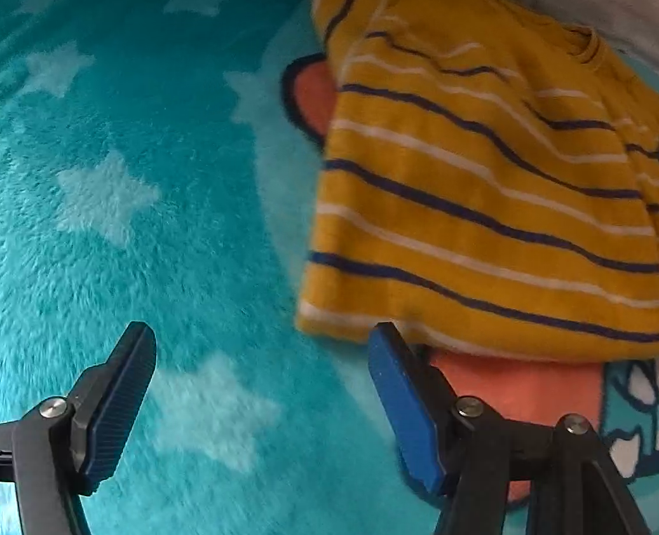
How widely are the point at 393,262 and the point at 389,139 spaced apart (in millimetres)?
54

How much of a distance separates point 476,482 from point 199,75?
230 mm

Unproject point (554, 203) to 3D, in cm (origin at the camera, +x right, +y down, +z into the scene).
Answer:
(12.5, -3.1, 18.7)

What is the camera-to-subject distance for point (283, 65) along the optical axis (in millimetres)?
211

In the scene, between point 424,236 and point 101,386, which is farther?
point 424,236

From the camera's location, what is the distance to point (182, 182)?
17.9cm

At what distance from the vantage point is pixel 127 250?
16.4 cm

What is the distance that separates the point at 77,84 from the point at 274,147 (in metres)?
0.14

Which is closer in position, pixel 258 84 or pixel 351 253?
pixel 351 253

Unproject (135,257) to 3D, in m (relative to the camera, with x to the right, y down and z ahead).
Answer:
(-0.089, -0.004, 0.164)

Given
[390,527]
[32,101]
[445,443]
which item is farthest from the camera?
[32,101]

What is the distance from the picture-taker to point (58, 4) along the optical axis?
0.656ft

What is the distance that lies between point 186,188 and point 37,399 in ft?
0.42

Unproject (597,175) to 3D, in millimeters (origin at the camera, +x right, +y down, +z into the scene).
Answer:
(162, -47, 188)

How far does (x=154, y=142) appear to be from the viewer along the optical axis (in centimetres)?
18.2

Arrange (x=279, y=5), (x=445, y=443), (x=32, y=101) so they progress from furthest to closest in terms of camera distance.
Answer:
(x=279, y=5)
(x=32, y=101)
(x=445, y=443)

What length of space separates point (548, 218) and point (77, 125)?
0.27 metres

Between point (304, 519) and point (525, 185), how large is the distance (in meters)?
0.19

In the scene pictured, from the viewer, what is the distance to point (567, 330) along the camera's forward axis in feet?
0.57

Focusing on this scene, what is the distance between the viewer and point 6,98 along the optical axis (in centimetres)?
17.1

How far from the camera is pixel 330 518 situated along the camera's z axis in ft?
0.48

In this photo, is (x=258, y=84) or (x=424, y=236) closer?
(x=424, y=236)

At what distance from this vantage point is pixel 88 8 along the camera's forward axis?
0.665ft
